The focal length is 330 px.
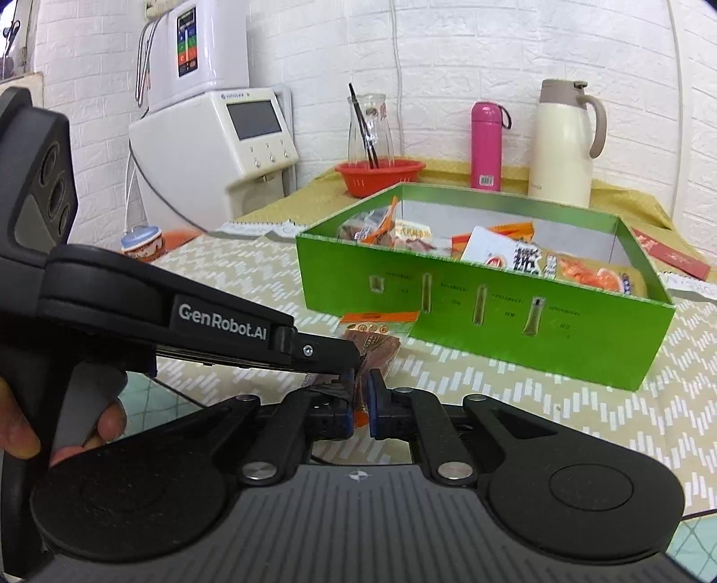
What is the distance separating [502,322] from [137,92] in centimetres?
83.4

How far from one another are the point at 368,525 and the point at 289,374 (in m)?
0.184

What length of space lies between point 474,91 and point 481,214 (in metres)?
0.413

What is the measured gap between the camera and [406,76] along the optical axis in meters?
0.630

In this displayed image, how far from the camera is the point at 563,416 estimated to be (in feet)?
0.540

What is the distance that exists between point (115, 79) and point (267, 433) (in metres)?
1.176

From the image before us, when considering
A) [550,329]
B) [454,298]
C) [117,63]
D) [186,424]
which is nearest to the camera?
[186,424]

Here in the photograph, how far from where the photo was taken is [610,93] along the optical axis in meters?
0.456

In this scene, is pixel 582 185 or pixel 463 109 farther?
pixel 463 109

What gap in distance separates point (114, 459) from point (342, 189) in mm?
714

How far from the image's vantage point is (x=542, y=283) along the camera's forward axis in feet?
0.568

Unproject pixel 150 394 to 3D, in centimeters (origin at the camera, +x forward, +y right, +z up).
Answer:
(20.1, -15.4, -7.4)

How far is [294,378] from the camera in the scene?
8.45 inches

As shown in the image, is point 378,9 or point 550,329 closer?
point 550,329

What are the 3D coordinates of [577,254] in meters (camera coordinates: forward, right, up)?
(0.325, 0.250, 0.045)

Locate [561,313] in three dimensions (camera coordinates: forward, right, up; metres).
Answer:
(0.174, 0.120, -0.012)

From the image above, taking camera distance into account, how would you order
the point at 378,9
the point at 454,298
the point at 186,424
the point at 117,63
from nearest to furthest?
the point at 186,424 → the point at 454,298 → the point at 378,9 → the point at 117,63

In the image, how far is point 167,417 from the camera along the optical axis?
184 millimetres

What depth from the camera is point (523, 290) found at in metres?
0.182

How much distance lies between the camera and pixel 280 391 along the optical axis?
20.5 cm

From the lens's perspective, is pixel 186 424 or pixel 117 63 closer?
pixel 186 424

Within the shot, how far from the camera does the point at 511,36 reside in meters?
0.491

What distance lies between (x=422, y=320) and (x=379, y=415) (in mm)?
149
